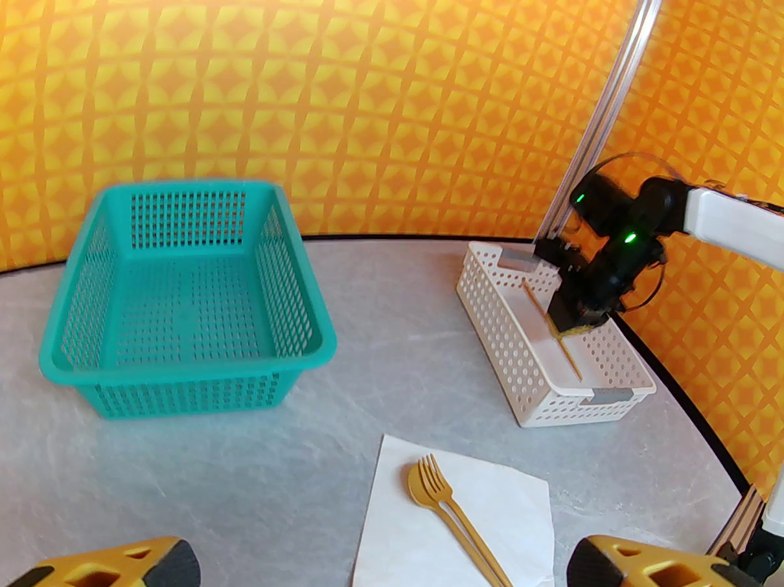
So is the napkin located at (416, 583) left of the fingers, or right of them? Return JSON. -> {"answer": "right"}
Looking at the image, how far left or right of the fingertips is the tan fork located at (437, 487) in meters? Return JSON. Use signs: + is left. -> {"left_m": -0.077}
My fingers vs the white perforated basket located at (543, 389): how far apart, left to right in meters? Return JSON. Positive means left. -> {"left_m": -0.207}
Along the approach direction, how far must the gripper still advance to reach the white perforated basket in meters? Return JSON. -> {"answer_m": 0.311}
please estimate depth for the tan fork located at (437, 487)
[meters] Return JSON. -> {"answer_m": 0.401}
What's the range from the camera to the napkin in meters? Return JSON. -> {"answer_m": 0.332}
